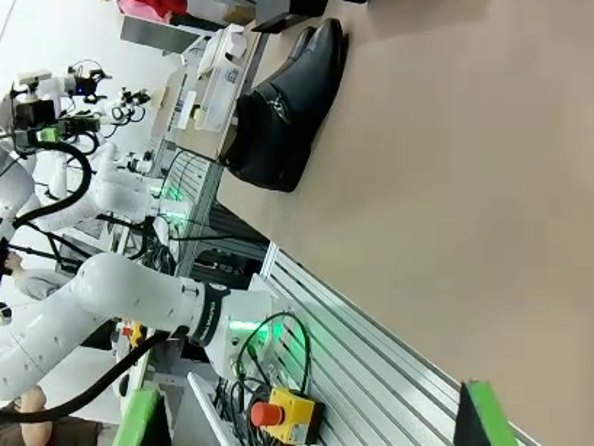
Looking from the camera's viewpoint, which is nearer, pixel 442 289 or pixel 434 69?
pixel 442 289

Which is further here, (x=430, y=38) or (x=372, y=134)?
(x=372, y=134)

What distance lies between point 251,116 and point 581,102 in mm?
509

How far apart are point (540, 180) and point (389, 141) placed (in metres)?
0.234

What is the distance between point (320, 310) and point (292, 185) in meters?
0.240

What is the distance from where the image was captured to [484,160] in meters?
0.423

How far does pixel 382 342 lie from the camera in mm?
707

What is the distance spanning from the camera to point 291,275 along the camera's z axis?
1.027m

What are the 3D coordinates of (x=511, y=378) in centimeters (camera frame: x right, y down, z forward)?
(15.0, 10.6, 33.3)

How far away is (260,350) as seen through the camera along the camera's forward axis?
100.7 cm

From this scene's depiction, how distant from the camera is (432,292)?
1.445 ft

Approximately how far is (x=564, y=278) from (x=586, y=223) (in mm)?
40

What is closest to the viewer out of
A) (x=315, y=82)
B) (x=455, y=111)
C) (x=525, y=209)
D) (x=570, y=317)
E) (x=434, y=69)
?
(x=570, y=317)

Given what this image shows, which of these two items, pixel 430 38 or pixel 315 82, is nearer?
pixel 430 38

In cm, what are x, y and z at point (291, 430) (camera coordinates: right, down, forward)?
(-0.9, 31.6, 76.0)

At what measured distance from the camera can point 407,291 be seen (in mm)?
471

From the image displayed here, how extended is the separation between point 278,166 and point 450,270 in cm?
37.6

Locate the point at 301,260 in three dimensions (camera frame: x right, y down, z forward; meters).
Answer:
(0.006, 0.049, 0.690)

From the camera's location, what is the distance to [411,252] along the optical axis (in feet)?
1.581

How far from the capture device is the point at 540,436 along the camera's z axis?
11.55 inches

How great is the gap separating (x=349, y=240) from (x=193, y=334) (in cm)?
51.1

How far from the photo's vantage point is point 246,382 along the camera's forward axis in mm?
991

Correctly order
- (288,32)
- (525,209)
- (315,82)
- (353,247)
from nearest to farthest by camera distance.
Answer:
(525,209) → (353,247) → (315,82) → (288,32)
